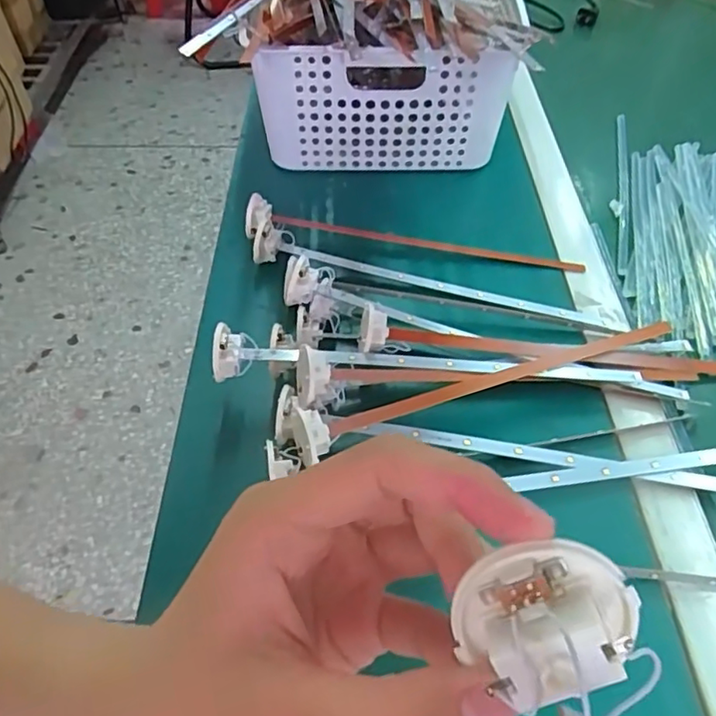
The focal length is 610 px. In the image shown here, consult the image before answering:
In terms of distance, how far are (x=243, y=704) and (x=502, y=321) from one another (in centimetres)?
38.2

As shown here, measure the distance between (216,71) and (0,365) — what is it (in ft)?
4.556

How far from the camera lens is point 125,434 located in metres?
1.266

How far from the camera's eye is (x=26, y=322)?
1.432 m

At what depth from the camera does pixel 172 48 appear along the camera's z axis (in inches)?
91.53

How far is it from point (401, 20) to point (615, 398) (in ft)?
1.210

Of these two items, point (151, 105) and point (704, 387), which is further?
point (151, 105)

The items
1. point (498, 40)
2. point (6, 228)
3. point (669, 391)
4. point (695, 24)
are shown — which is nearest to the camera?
point (669, 391)

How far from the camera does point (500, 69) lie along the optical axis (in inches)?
20.57

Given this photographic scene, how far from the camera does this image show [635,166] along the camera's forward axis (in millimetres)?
618

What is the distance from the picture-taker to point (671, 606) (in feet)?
1.123

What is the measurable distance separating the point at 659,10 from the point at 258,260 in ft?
2.650

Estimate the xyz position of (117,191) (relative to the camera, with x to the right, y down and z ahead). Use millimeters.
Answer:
(-708, -492, 1787)

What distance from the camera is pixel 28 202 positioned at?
174.6 cm

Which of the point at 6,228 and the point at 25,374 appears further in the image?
the point at 6,228

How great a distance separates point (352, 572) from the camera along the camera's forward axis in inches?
6.71

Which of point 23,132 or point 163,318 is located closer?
point 163,318

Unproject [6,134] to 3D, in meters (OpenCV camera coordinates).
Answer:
(-0.913, -0.581, 1.578)

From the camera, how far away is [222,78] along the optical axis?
2192mm

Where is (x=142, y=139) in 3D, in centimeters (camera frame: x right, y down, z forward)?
(-68.5, -69.7, 193.3)

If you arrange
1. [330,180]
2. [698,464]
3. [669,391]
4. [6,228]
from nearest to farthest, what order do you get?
[698,464] → [669,391] → [330,180] → [6,228]

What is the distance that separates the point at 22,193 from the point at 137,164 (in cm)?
33.1

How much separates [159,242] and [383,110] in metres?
1.211
